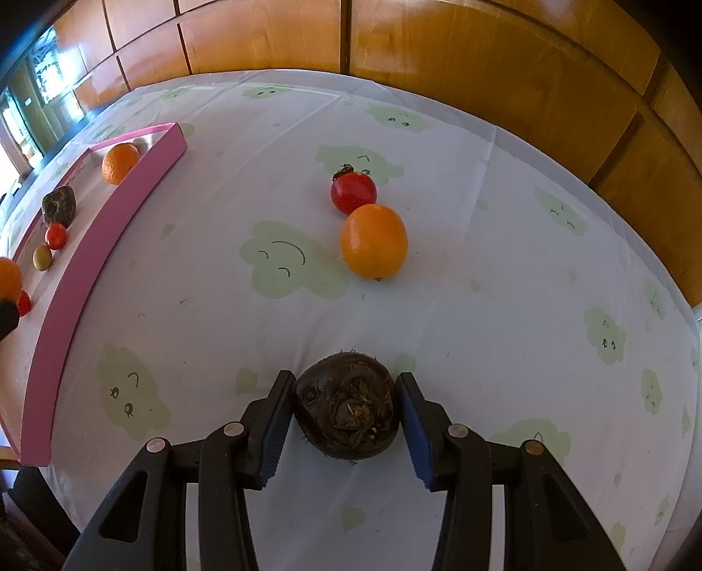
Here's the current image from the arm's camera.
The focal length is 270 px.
Q: depth from camera for the orange near (374, 240)
I need it in cm.
A: 12.3cm
Q: What is the distance between the dark brown fruit near (346, 410) and the spot at pixel (172, 137), measured point to point (cm)?
A: 24.3cm
Q: Under 50cm from the camera, the spot at pixel (536, 151)? Answer yes or no.
A: yes
Q: Tell me if the dark brown fruit near (346, 410) is beyond 19cm from the camera. Answer yes or no.
A: no
Q: So how far away from us is the spot at pixel (427, 173) in this picture (cm)?
A: 17.9cm
Q: Assess if the tomato near (353, 192) is at a larger distance from the camera than the spot at pixel (391, 146). Answer yes or no.
A: no
Q: Which has the larger distance to the camera, the spot at pixel (416, 343) or the spot at pixel (538, 152)?
A: the spot at pixel (538, 152)
Q: Could you work out the distance between the tomato near (353, 192) and the orange near (374, 240) (cm)?
A: 4.3cm
